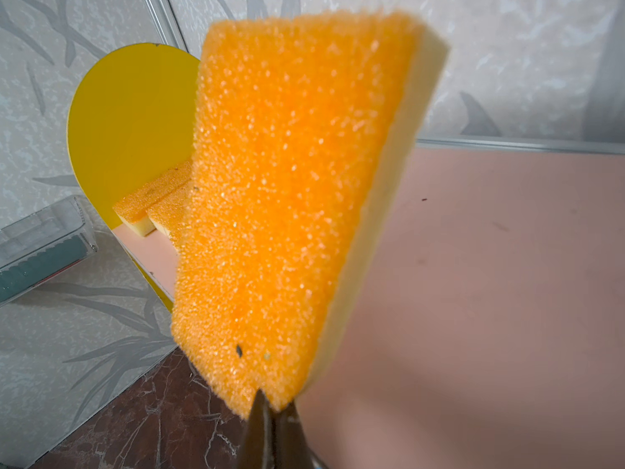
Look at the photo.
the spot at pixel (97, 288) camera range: 56 centimetres
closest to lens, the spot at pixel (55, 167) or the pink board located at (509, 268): the pink board located at (509, 268)
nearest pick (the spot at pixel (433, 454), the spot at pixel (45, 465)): the spot at pixel (433, 454)
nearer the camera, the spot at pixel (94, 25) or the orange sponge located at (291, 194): the orange sponge located at (291, 194)
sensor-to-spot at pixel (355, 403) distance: 10 centimetres
